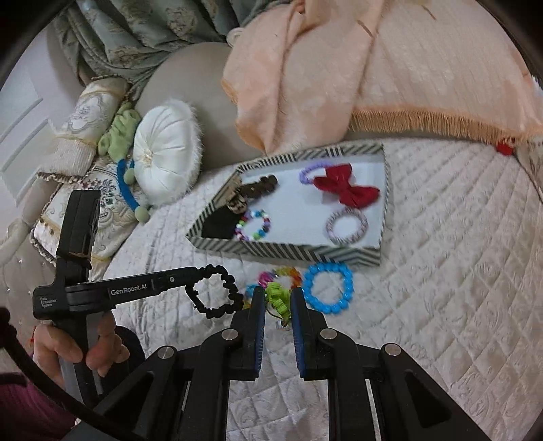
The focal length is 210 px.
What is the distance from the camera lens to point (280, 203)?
36.1 centimetres

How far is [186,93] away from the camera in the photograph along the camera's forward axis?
53.6cm

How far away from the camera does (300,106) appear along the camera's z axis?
1.337 ft

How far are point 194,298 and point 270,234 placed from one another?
151mm

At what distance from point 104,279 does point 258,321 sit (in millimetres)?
785

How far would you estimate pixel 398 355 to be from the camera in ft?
0.18

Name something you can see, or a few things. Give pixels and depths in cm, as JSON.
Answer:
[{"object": "striped tray", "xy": [339, 253], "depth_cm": 21.4}, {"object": "quilt", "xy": [441, 271], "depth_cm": 16.7}, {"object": "black scrunchie", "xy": [214, 290], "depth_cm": 29.2}]

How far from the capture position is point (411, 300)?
6.59 inches

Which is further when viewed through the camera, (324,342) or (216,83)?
(216,83)

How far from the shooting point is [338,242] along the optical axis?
9.91 inches

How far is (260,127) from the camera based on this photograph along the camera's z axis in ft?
1.59

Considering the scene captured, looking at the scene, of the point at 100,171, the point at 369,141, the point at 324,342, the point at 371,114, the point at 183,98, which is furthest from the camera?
the point at 100,171

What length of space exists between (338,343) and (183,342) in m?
0.26

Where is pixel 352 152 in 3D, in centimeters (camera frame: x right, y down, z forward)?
(14.3, -16.0, 33.5)

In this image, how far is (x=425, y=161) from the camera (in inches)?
10.78

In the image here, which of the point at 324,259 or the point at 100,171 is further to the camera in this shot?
the point at 100,171

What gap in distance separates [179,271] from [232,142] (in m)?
0.55

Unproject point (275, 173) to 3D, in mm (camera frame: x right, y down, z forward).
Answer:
(5, -146, 440)
